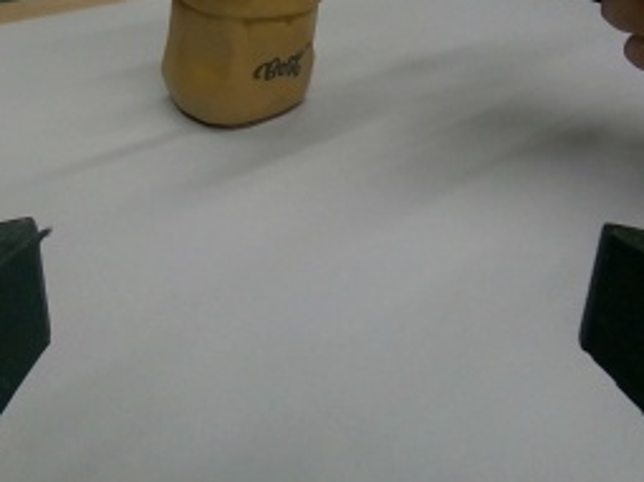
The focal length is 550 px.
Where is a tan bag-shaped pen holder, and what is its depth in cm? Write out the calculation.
Position in the image: (236, 64)
Edges: (169, 23), (312, 41)
Span in the image = √((312 - 169)² + (41 - 23)²) = 144 px
Actual span ≈ 7.4 cm
Distance = focal length · actual span / span in the image = 550 · 7.4 / 144 = 28.3 cm
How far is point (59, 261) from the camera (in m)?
0.211
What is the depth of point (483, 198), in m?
0.264
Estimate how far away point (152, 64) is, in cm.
34.9
